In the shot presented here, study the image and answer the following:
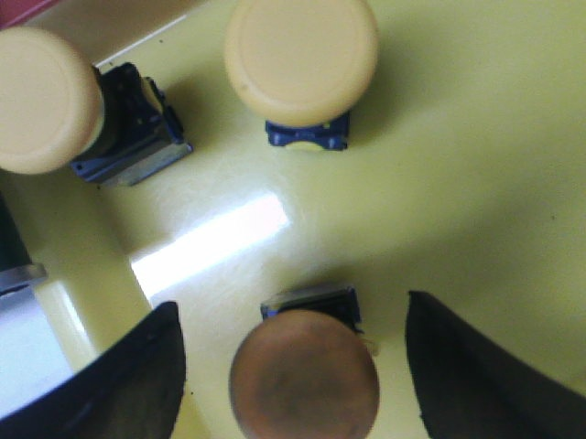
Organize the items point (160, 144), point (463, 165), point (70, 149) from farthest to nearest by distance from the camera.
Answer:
point (463, 165) → point (160, 144) → point (70, 149)

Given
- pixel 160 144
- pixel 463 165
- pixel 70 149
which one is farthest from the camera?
pixel 463 165

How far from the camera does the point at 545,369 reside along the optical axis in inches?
7.04

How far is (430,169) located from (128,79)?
11.9cm

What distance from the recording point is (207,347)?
195mm

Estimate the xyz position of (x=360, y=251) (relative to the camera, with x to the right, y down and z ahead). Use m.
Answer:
(0.029, 0.017, 0.188)

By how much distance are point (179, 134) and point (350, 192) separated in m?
0.072

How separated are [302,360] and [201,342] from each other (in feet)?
0.311

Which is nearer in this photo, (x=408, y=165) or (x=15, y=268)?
(x=15, y=268)

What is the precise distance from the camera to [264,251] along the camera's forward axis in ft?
0.630

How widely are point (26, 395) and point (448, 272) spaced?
0.194 metres

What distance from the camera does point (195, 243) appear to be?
19.5cm

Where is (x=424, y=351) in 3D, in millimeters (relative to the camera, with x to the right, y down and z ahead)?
(32, 34, 107)

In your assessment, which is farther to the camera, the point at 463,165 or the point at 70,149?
the point at 463,165

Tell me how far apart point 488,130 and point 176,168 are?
5.13 inches

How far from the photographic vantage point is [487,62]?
182mm

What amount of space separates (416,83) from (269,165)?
0.226 feet

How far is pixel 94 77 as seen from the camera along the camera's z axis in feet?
0.399

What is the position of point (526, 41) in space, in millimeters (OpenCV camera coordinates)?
(93, -66, 180)

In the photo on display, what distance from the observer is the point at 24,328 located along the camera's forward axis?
206 millimetres

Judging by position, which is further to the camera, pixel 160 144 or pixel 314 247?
pixel 314 247

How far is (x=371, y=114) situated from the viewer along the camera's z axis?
0.187 meters

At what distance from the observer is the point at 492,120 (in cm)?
18.2
